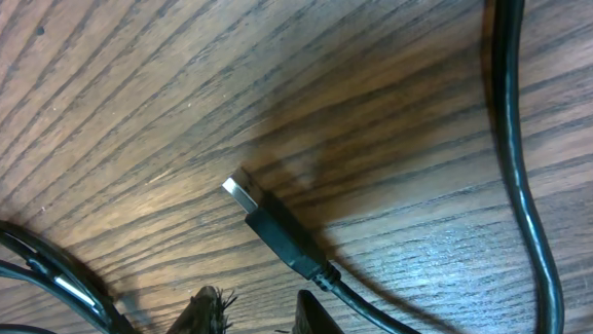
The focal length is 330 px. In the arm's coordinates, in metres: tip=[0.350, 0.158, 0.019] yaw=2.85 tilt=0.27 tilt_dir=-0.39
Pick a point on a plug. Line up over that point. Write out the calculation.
Plug: at (271, 222)
Spot straight below the gripper: (284, 251)
Error right in the image ≈ -0.002 m
Error up in the image ≈ 0.017 m
Image right, in the arm's axes = (cos(yaw), sin(yaw)) = (cos(2.85), sin(2.85)) = (-0.958, 0.287)
Image up, in the arm's axes = (-sin(yaw), cos(yaw)) = (-0.287, -0.958)
Move = error right × image right + error up × image up = -0.002 × (-0.958, 0.287) + 0.017 × (-0.287, -0.958) = (-0.003, -0.017) m
New position = tip + move = (0.350, 0.158) + (-0.003, -0.017) = (0.347, 0.141) m
Distance to move = √((-0.003)² + (-0.017)²) = 0.017 m
Lined up already (within 0.02 m)? 0.017 < 0.02, so yes
